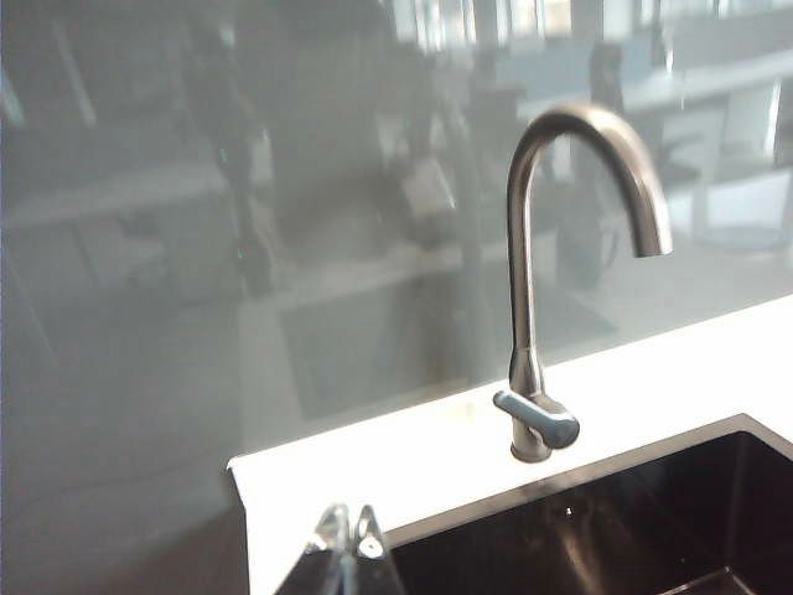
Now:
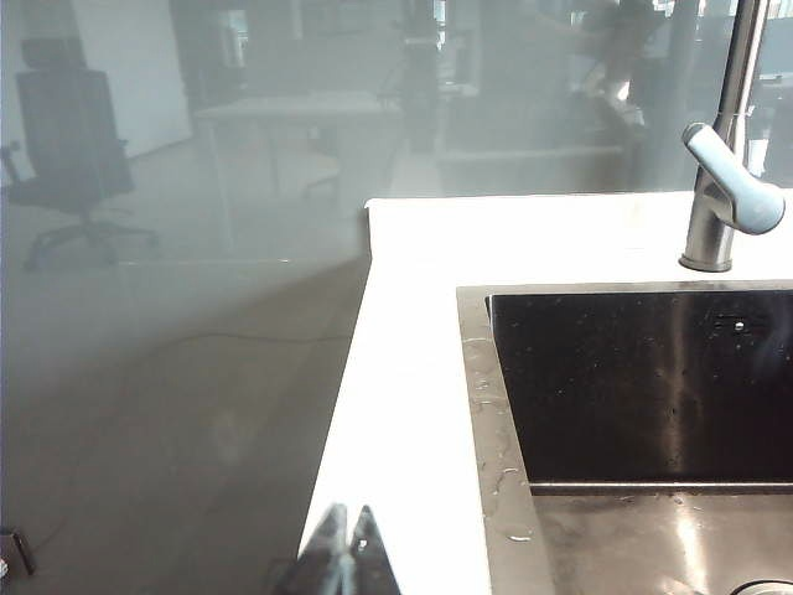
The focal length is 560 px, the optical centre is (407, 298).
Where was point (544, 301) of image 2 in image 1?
[414, 548]
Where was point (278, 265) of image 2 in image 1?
[148, 539]
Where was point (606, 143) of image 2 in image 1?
[432, 358]
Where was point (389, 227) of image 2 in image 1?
[256, 479]
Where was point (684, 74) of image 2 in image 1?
[482, 296]
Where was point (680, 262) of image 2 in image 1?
[512, 451]
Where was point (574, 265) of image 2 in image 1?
[430, 477]
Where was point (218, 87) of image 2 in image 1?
[51, 406]
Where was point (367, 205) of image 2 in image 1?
[229, 465]
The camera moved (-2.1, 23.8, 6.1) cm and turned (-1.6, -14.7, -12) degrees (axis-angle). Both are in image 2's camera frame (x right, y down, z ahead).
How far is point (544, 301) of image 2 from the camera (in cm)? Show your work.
Match in image 1: (414, 548)
Lens distortion: small
With the camera's turn undone = (414, 548) rotated by (1.6, 14.7, 12) degrees = (507, 546)
Shift in y = 546 - 301 = 245 px
Pixels from centre = 546 - 298 = 248 px
Depth = (focal length × move down - pixels from centre × move ahead) / shift = (560 × 23.8 - 248 × 6.1) / 245 = (13328 - 1512.8) / 245 = 11815.2 / 245 = 48.2 cm
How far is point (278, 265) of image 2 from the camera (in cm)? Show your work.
Match in image 1: (148, 539)
Lens distortion: small
With the camera's turn undone = (148, 539) rotated by (1.6, 14.7, 12) degrees = (270, 462)
Shift in y = 462 - 265 = 197 px
Pixels from centre = 462 - 298 = 164 px
Depth = (focal length × move down - pixels from centre × move ahead) / shift = (560 × 23.8 - 164 × 6.1) / 197 = (13328 - 1000.4) / 197 = 12327.6 / 197 = 62.6 cm
